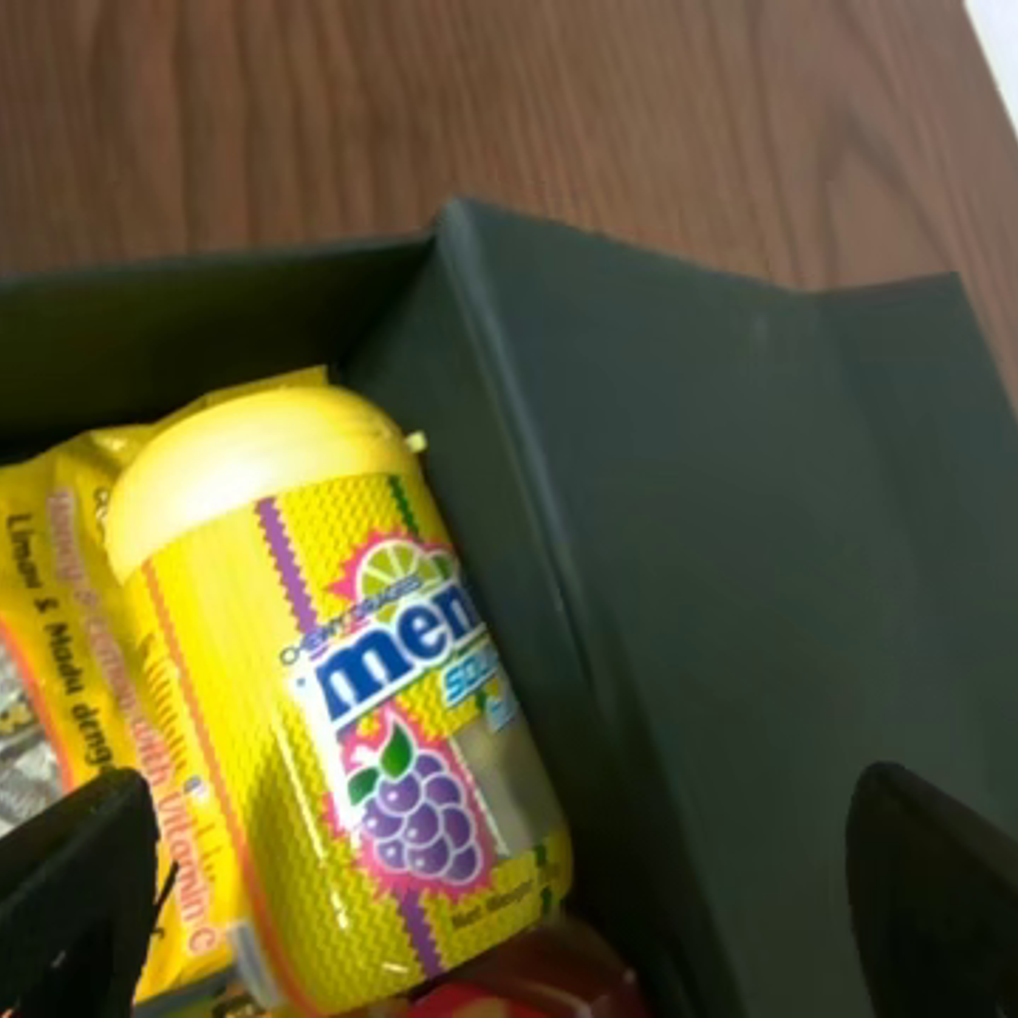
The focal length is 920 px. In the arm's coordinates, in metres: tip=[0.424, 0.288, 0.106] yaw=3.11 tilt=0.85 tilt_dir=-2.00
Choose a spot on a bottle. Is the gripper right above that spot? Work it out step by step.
Bottle: at (332, 705)
Where the gripper would land: (374, 835)
Error right in the picture ≈ -0.008 m
Error up in the picture ≈ 0.018 m
Picture right, in the arm's axes = (cos(yaw), sin(yaw)) = (cos(3.11), sin(3.11)) = (-1.000, 0.032)
Picture up, in the arm's axes = (-sin(yaw), cos(yaw)) = (-0.032, -1.000)
Move = error right × picture right + error up × picture up = -0.008 × (-1.000, 0.032) + 0.018 × (-0.032, -1.000) = (0.007, -0.018) m
New position = tip + move = (0.424, 0.288) + (0.007, -0.018) = (0.431, 0.270) m
Length of the move = √(0.007² + (-0.018)²) = 0.019 m
Lined up (within 0.02 m)? 0.019 < 0.02, so yes
